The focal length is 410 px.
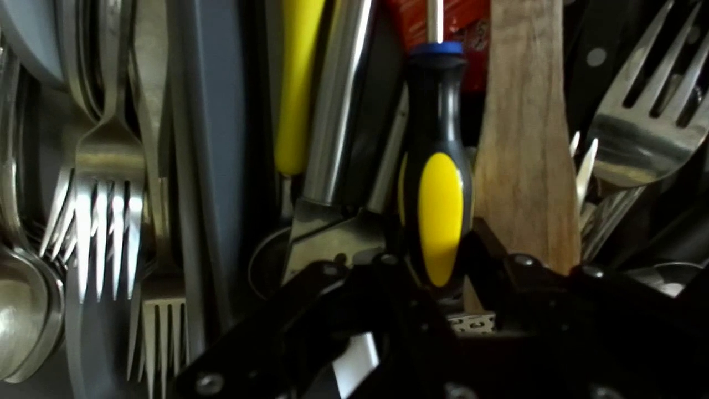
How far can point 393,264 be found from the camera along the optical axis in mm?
125

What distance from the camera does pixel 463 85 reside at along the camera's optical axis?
16.1 centimetres

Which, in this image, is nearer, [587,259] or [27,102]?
[27,102]

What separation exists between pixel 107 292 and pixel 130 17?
121 millimetres

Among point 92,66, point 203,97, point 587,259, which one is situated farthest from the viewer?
point 587,259

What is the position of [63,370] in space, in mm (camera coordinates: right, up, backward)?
(-149, -86, -207)

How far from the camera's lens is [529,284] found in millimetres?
110

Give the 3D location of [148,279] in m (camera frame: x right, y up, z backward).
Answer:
(-0.102, -0.038, -0.199)

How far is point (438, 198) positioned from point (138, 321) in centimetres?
16.6

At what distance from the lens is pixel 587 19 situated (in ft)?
0.535

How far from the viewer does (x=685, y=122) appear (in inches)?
6.49

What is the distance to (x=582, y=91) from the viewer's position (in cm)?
17.3

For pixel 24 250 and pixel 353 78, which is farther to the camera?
pixel 24 250

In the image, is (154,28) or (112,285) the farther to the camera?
(112,285)

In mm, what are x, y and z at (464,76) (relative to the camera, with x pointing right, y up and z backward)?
(43, 49, -160)

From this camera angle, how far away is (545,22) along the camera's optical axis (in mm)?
143

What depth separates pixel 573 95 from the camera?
0.174 m

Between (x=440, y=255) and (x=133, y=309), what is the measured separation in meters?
0.155

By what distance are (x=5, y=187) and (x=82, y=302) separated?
0.197 ft

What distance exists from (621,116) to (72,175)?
23.7cm

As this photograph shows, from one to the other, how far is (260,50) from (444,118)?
0.271 feet

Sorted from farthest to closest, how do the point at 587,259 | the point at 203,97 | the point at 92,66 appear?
the point at 587,259, the point at 92,66, the point at 203,97

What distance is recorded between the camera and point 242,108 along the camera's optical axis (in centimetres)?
17.0
